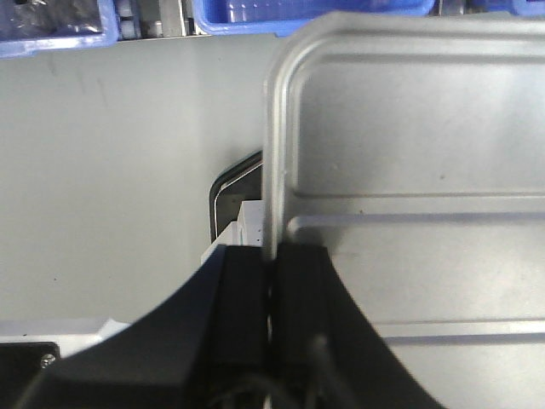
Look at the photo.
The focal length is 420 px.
**Question:** i need the depth for the spot at (301, 179)
[centimetres]
**Answer:** 12.6 centimeters

**Question:** What depth would a depth sensor at the camera report for the spot at (31, 96) in centimetres?
**Answer:** 106.5 centimeters

**Question:** Determine whether the spot at (412, 18) or the spot at (332, 353) is closer to the camera.
**Answer:** the spot at (332, 353)

**Question:** Nearer to camera: the spot at (45, 195), or the spot at (479, 26)?
**Answer:** the spot at (479, 26)

**Question:** Roughly how far is the spot at (31, 96) from the spot at (301, 179) in the actual scene in centimetres?
**Answer:** 113.1 centimeters

**Question:** The spot at (182, 255): less than 200 centimeters from camera? (Y/N)
**Answer:** Y

**Question:** How far is the spot at (479, 26) away from the spot at (182, 255) in centimetres?
**Answer:** 106.5 centimeters

